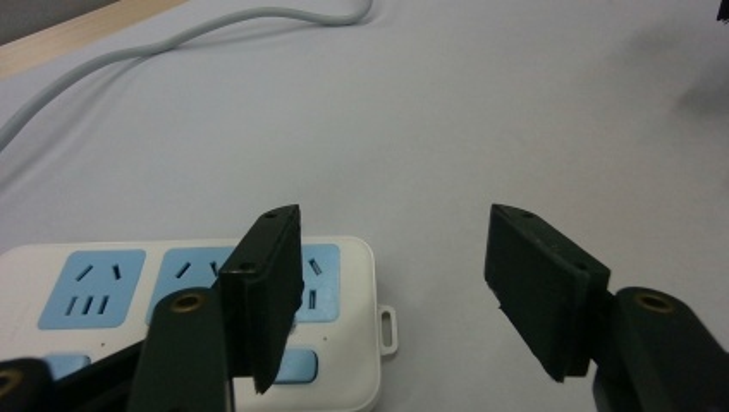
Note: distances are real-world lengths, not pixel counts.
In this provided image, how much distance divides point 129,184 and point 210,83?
0.098m

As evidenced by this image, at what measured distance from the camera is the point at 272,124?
25.1cm

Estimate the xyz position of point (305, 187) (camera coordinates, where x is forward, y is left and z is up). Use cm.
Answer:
(22.1, 3.5, 1.1)

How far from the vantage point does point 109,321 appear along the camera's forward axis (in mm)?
145

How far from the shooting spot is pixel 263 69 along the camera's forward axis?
0.285m

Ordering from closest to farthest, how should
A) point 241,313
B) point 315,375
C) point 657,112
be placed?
point 241,313 → point 315,375 → point 657,112

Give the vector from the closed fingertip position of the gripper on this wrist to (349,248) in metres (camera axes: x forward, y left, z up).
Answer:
(0.050, 0.016, -0.011)

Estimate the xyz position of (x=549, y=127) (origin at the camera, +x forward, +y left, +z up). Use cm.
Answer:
(25.0, -12.4, 5.3)

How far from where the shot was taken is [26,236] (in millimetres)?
203

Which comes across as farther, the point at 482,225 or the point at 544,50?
the point at 544,50

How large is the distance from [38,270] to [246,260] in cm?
14.4

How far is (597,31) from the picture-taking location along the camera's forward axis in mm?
318

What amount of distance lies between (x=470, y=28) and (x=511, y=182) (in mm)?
170

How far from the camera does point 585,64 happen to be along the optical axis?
291mm

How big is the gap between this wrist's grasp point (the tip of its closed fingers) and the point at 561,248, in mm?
48

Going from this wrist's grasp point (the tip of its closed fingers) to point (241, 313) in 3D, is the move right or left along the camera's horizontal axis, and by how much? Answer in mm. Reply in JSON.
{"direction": "left", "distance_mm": 33}

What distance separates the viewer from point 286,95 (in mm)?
268

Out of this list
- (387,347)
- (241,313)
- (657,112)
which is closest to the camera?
(241,313)

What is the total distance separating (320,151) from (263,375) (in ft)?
0.580

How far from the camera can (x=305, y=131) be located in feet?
0.810

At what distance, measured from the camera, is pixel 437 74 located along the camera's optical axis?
0.925 ft

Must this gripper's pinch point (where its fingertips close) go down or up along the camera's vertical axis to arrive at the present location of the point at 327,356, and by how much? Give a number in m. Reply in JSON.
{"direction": "down", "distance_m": 0.048}

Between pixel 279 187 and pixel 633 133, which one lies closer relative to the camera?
pixel 279 187

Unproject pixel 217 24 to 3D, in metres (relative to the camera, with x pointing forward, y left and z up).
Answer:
(0.309, 0.123, 0.152)

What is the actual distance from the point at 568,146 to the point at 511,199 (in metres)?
0.063

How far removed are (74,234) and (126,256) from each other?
0.230 ft
